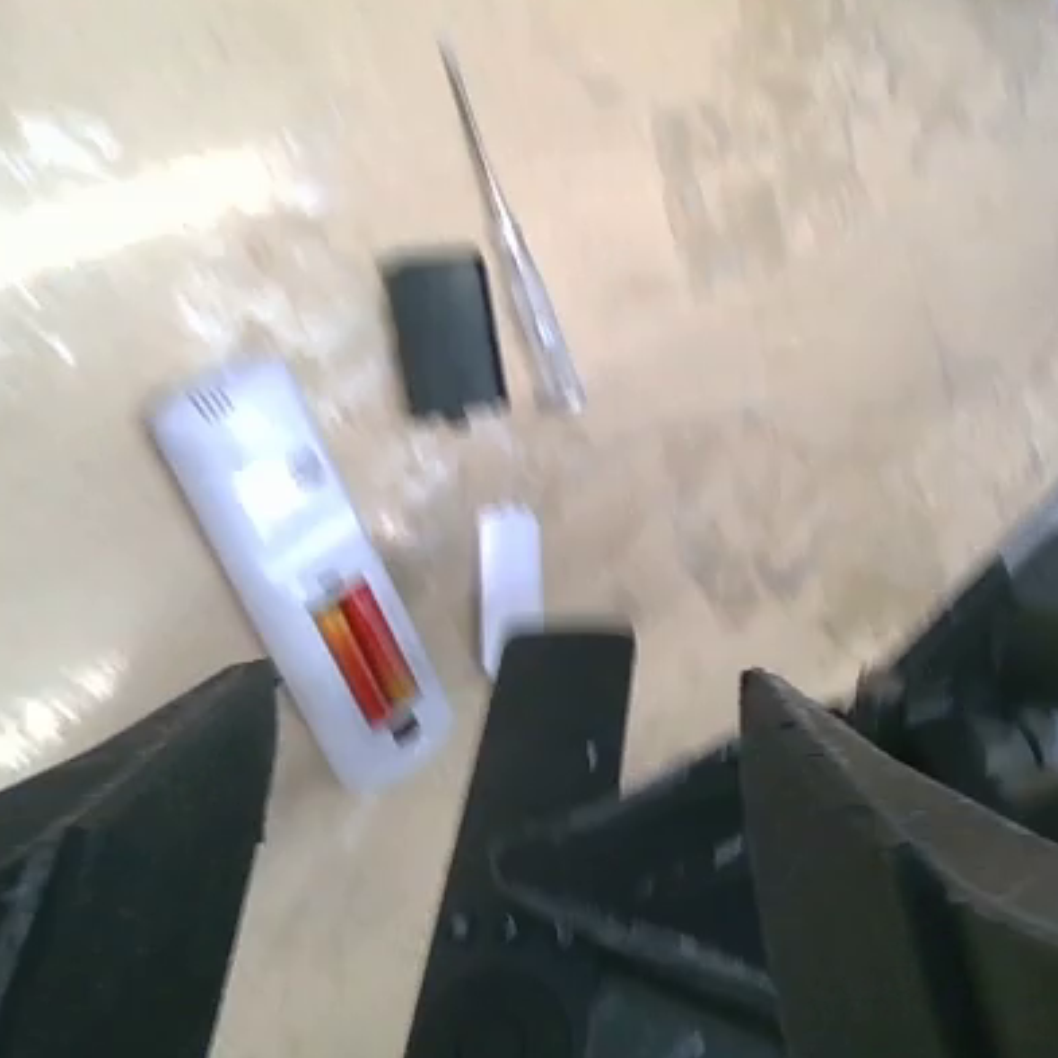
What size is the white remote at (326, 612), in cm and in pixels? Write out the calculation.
True size ≈ 14.1 cm
Edge pixels: (207, 374), (407, 774)
Size in pixels = sqrt((407 - 207)^2 + (774 - 374)^2) = 447 px
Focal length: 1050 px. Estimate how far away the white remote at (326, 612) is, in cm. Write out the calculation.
Distance from the camera = focal length * true size / size in pixels = 1050 * 14.1 / 447 = 33.1 cm
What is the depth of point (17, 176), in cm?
28.2
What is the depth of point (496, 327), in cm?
37.4
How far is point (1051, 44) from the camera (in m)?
0.64
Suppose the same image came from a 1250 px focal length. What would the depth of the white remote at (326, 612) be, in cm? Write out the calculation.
Distance from the camera = focal length * true size / size in pixels = 1250 * 14.1 / 447 = 39.4 cm
